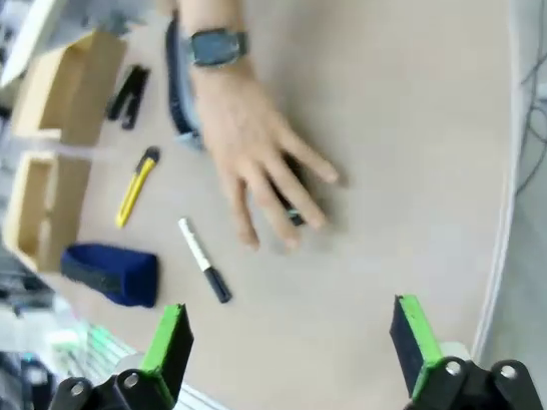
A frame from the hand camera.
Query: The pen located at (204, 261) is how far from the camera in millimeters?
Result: 457mm
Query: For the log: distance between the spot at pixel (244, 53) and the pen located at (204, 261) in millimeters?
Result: 257mm
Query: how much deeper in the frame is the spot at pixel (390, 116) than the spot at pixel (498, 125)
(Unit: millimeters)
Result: 64mm
